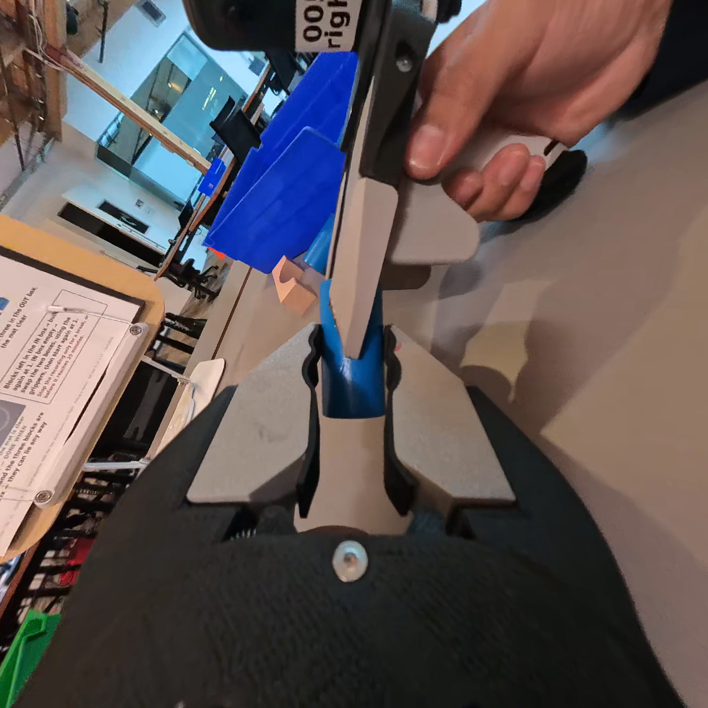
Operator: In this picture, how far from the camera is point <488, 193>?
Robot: approximately 14.6 centimeters
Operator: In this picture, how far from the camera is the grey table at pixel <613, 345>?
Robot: approximately 12.3 centimeters
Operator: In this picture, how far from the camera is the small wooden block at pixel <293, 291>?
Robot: approximately 32.2 centimeters
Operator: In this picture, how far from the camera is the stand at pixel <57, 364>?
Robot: approximately 33.4 centimeters
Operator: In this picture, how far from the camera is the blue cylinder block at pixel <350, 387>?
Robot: approximately 12.3 centimeters
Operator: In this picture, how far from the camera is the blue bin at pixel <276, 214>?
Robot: approximately 34.9 centimeters
